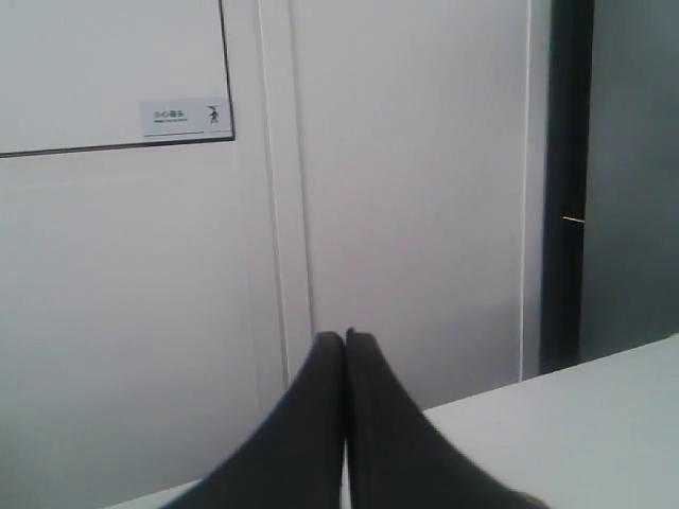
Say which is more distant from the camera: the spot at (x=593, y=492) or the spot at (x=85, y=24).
the spot at (x=85, y=24)
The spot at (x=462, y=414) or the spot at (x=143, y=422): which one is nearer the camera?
the spot at (x=462, y=414)
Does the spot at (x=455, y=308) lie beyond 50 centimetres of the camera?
yes
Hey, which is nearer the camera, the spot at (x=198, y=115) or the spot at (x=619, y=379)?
the spot at (x=619, y=379)
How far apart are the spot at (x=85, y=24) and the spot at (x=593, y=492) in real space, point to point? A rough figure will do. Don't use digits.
ninety-four centimetres
